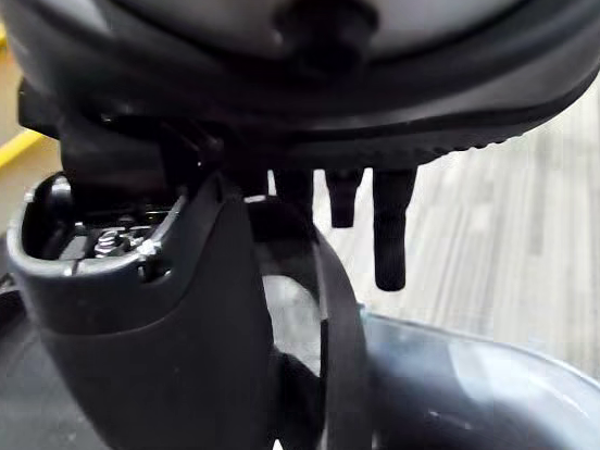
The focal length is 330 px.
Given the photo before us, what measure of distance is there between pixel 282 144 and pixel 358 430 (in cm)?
5.9

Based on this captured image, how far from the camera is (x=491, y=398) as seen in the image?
0.07 meters

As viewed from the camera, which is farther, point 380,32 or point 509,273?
point 509,273

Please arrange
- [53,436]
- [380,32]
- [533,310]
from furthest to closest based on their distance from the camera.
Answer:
[533,310] > [53,436] > [380,32]

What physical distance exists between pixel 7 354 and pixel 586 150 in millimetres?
974

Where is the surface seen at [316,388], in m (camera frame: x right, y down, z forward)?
(0.004, 0.041, 0.083)

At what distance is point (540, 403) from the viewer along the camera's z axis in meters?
0.07

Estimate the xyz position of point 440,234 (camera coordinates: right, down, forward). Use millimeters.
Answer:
(318, 22, 760)

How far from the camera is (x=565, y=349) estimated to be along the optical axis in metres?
0.54

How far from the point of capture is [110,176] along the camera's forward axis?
60mm

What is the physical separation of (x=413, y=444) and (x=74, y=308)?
0.07 meters

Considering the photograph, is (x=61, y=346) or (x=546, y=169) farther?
(x=546, y=169)

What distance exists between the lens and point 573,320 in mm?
558

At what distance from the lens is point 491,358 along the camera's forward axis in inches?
2.95

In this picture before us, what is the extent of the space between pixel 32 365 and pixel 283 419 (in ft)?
0.47

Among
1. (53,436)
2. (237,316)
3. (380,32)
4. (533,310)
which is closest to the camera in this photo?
(380,32)

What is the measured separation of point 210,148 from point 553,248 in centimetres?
76.1

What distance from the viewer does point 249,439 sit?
75 mm

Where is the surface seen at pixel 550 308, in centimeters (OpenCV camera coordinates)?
(43.3, 14.4, 58.4)

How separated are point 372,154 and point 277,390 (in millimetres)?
62

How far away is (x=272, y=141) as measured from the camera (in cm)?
6.5

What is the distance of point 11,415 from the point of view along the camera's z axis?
13.9 cm

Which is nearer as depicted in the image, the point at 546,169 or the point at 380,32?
the point at 380,32
